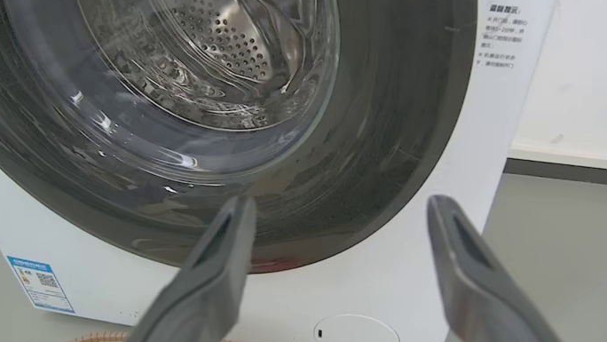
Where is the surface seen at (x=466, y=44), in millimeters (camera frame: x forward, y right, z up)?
(290, 109, 85)

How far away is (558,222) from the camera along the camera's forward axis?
0.903 metres

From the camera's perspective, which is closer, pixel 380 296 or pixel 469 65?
pixel 469 65

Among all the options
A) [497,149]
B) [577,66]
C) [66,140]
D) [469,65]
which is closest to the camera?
[469,65]

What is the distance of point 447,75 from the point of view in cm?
30.2

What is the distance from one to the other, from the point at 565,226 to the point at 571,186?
17.3 centimetres

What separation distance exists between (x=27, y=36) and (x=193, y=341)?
1.476 feet

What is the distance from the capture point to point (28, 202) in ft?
1.826

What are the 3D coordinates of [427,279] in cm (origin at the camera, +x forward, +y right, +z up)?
(49.3, 14.2, -12.4)

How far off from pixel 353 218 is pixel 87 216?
0.298 meters

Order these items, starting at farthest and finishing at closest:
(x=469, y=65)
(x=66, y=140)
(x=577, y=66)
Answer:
(x=577, y=66) → (x=66, y=140) → (x=469, y=65)

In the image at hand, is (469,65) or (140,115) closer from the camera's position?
(469,65)

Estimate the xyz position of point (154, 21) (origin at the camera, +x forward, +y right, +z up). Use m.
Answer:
(0.437, -0.144, 0.145)

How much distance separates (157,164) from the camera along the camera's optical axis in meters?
0.472

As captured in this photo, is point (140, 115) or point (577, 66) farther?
point (577, 66)

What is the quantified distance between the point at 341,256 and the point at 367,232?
0.103 metres

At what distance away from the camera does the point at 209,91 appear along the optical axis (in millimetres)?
464

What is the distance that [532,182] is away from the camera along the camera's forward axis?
1032 millimetres

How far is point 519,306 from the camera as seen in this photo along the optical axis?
0.246ft

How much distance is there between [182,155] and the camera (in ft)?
1.545

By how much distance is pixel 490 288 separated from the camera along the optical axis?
0.079m

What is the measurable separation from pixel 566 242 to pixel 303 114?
72.1 cm

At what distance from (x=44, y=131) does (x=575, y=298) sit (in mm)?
837
